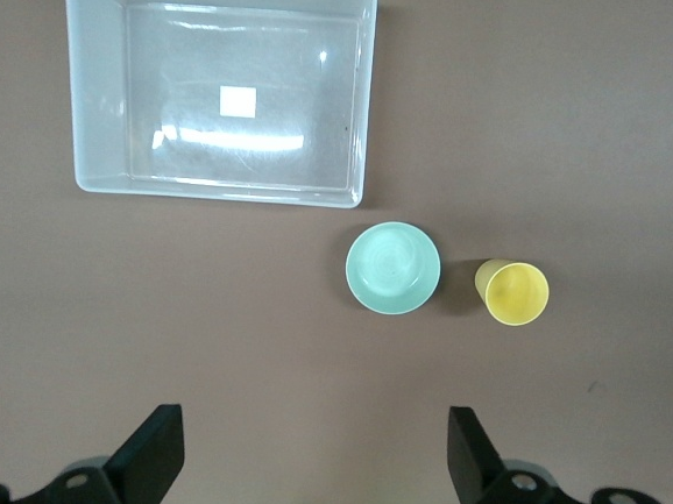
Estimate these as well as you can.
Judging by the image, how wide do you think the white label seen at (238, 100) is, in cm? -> 4.5
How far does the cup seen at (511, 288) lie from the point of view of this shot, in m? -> 0.611
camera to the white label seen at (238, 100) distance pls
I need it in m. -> 0.574
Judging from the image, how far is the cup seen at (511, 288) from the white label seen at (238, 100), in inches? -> 17.2
